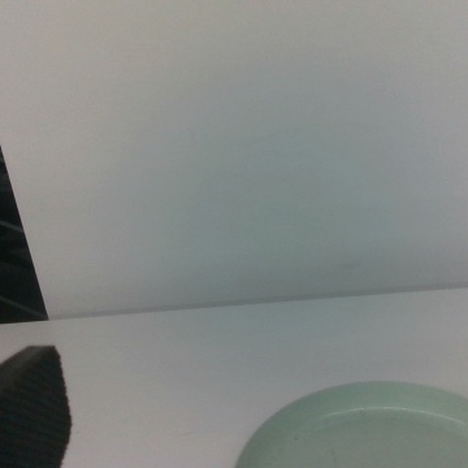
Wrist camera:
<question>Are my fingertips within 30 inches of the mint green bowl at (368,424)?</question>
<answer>yes</answer>
